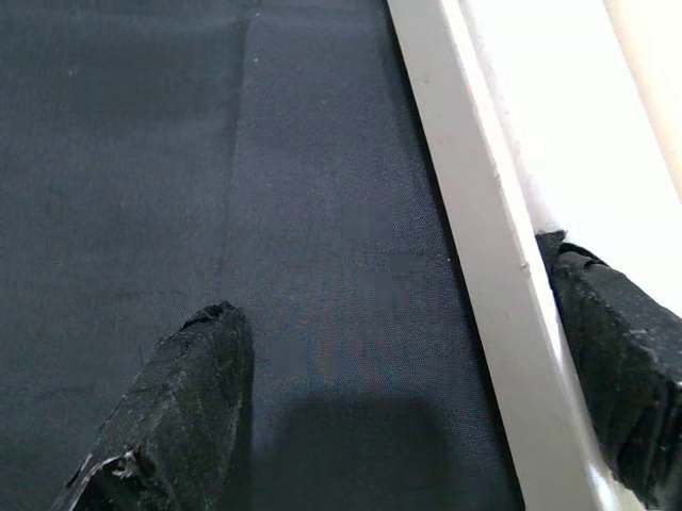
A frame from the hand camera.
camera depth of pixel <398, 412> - 4.3 in
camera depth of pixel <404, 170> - 5.1 in
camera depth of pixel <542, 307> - 3.2 in
